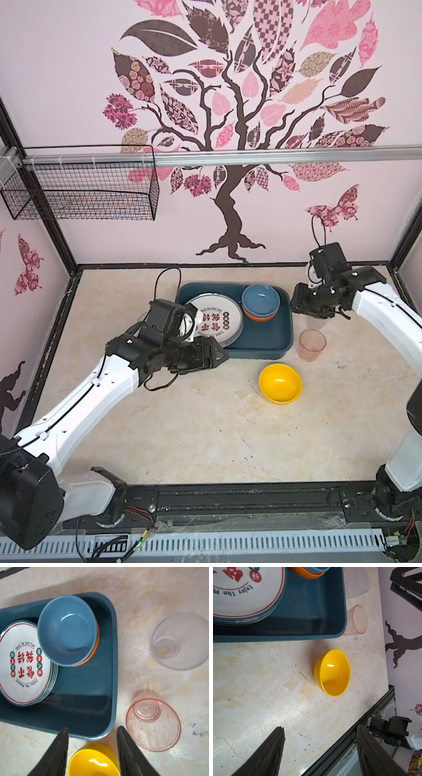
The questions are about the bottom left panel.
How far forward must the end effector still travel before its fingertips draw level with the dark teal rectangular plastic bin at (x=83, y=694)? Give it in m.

0.166 meters

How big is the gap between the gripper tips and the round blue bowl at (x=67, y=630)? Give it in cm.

19.6 centimeters

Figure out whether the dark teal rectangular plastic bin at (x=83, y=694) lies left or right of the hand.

left

